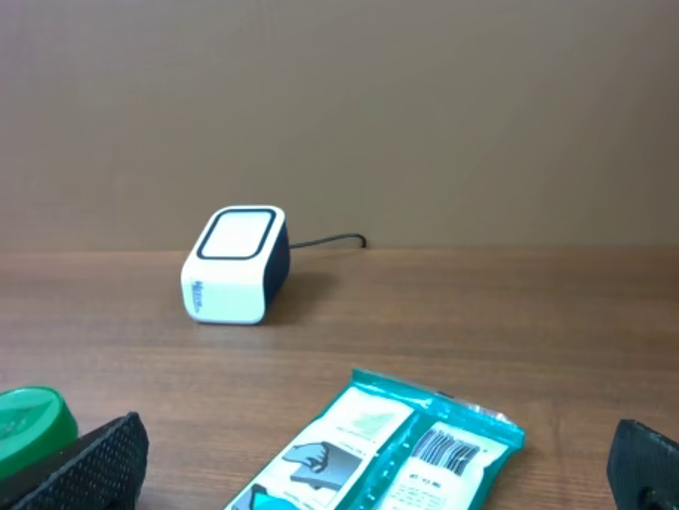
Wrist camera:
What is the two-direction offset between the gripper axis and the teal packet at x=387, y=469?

right 0.2 in / down 6.4 in

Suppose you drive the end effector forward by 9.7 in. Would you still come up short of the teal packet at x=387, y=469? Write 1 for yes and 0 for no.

0

